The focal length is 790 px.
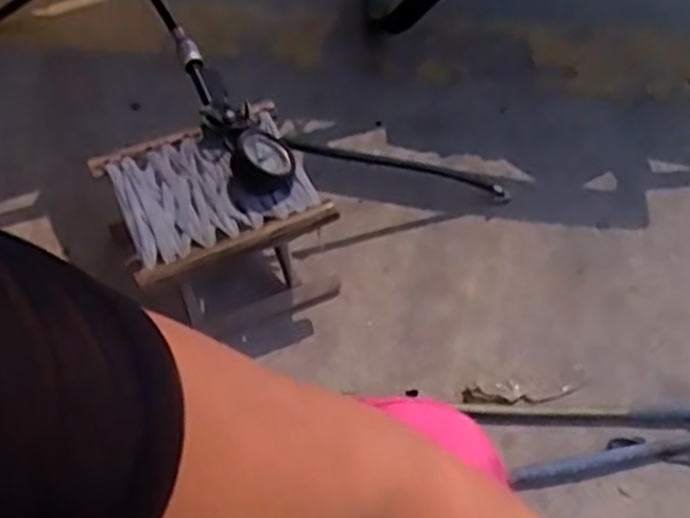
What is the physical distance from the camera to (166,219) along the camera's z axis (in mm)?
901

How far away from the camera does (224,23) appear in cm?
131.3

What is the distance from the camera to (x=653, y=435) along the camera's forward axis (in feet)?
2.988

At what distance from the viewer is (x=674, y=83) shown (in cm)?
122.5

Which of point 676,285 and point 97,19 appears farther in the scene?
point 97,19

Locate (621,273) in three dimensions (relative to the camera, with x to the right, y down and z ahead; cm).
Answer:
(34.7, 2.0, 103.8)

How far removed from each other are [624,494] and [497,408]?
16.1cm

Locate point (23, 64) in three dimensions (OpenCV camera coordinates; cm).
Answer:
(-50.3, -30.5, 122.0)

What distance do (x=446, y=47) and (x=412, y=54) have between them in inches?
2.02

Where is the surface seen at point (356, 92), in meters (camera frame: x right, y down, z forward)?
(0.014, -0.248, 1.218)

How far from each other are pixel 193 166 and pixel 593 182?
549mm

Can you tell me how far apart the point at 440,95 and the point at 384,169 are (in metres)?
0.200

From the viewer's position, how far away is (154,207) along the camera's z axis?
911mm

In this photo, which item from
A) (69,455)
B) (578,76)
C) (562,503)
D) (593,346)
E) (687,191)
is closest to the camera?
(69,455)

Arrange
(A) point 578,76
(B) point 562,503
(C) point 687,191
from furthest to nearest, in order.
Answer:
(A) point 578,76 > (C) point 687,191 > (B) point 562,503

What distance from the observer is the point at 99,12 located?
4.470 ft

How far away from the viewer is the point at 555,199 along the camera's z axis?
1.109 metres

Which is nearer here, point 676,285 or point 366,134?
point 676,285

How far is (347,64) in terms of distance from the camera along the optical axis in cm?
125.3

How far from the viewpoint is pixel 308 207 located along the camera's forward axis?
35.94 inches

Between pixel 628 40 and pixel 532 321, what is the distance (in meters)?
0.506

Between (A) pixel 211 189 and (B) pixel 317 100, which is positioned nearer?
(A) pixel 211 189

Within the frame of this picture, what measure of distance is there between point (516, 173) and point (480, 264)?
164 mm
